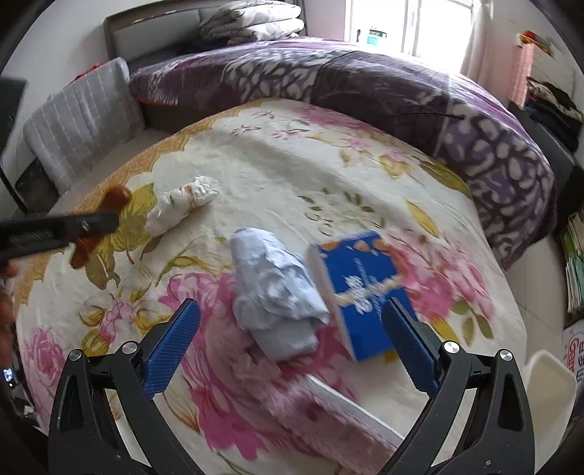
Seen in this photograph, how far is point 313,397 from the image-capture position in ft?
0.343

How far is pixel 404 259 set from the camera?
7.24 inches

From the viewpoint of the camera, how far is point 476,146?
0.262 m

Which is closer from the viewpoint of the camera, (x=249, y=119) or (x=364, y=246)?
(x=364, y=246)

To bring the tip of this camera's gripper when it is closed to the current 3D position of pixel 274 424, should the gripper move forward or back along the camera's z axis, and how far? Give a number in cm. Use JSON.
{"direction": "back", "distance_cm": 1.9}

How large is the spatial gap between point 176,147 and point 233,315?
0.969 ft

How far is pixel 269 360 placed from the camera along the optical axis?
0.129m

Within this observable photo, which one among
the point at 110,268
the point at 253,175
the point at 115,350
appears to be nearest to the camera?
the point at 115,350

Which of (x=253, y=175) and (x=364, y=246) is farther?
(x=253, y=175)

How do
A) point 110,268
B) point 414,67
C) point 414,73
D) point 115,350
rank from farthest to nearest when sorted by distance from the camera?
point 414,67
point 414,73
point 110,268
point 115,350

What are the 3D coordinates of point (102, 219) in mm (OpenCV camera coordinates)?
(-144, -15, 126)

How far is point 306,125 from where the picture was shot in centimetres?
31.7

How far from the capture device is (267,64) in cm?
41.3

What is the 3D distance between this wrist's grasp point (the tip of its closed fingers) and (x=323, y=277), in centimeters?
3.9

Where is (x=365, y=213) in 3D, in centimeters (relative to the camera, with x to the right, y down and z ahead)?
(7.2, -2.5, 21.3)

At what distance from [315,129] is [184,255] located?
253 mm

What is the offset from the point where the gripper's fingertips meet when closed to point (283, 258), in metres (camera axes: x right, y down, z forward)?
(-0.006, -0.025, 0.005)

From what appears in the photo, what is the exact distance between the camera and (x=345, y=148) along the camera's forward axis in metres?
0.275

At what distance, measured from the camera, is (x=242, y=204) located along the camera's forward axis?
0.227 m

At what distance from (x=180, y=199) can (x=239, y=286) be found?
11.2cm

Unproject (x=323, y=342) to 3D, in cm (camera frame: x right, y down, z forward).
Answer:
(2.2, 7.3, 14.6)

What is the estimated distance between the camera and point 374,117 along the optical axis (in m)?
0.346

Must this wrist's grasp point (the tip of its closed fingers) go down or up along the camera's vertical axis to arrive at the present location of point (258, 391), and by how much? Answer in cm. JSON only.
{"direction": "down", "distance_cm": 6.0}

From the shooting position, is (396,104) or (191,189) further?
(396,104)

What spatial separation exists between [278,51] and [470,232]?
0.638 metres

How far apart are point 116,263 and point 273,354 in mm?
188

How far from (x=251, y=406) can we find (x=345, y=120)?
1.335 feet
